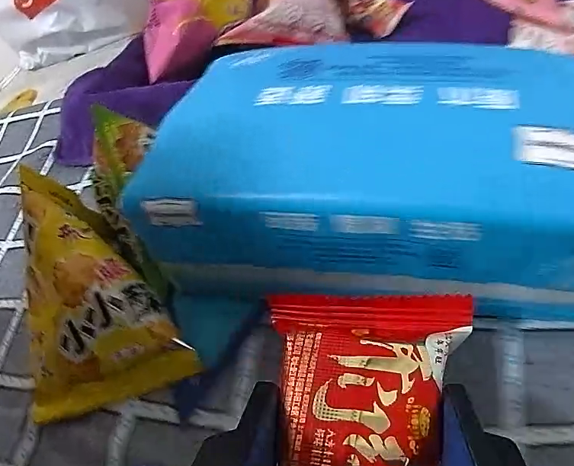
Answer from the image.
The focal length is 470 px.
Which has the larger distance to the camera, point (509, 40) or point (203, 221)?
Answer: The farther one is point (509, 40).
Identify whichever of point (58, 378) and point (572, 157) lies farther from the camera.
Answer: Farther: point (58, 378)
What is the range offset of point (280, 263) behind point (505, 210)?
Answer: Roughly 4.0 cm.
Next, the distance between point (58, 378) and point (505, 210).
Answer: Roughly 15.3 cm.
